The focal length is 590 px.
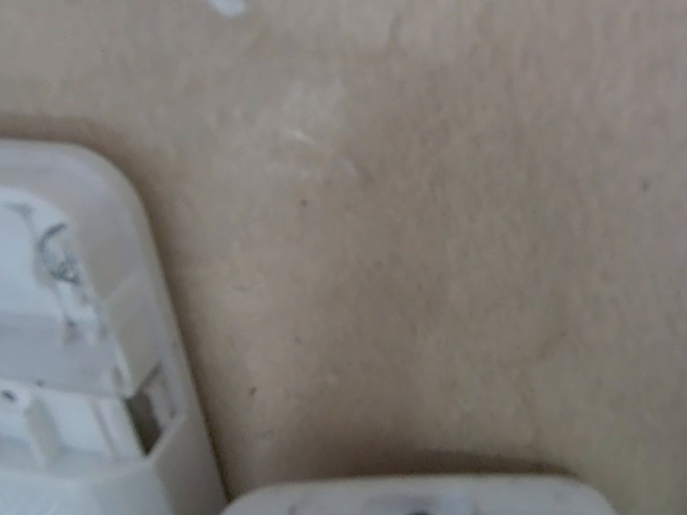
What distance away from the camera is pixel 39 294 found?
84 millimetres

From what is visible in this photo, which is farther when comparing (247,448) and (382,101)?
(247,448)

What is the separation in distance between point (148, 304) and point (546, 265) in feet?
0.16

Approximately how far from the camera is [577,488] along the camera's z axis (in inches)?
2.92

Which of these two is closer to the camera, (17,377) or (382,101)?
(382,101)

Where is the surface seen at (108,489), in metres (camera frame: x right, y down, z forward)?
(-0.031, 0.029, 0.084)

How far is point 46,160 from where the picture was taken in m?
0.07

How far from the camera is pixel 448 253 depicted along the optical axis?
68 mm

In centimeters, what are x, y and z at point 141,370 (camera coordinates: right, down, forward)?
(-2.6, 1.4, 8.0)

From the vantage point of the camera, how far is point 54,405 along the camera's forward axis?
0.268ft

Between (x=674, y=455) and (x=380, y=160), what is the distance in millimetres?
52

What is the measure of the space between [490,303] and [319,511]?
3.1 cm

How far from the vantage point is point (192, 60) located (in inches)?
2.59

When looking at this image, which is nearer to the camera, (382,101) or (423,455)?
(382,101)

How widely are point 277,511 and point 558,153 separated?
5.2 centimetres

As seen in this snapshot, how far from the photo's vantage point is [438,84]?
5.9cm

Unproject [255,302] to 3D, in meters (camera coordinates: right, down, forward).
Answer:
(-0.011, 0.006, 0.080)

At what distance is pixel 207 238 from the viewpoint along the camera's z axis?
0.254 ft

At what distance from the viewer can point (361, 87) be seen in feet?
0.20
